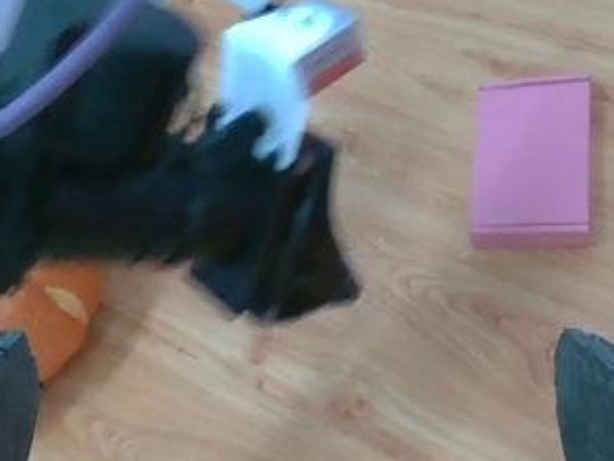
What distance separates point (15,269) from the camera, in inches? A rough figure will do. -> 14 in.
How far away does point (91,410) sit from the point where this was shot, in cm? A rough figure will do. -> Somewhere near 68 cm.
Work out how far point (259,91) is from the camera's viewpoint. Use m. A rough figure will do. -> Depth: 0.41 m.
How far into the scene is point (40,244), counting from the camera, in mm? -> 352 mm or so.
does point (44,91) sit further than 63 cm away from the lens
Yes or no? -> No
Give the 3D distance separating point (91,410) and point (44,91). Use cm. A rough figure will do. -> ~43 cm
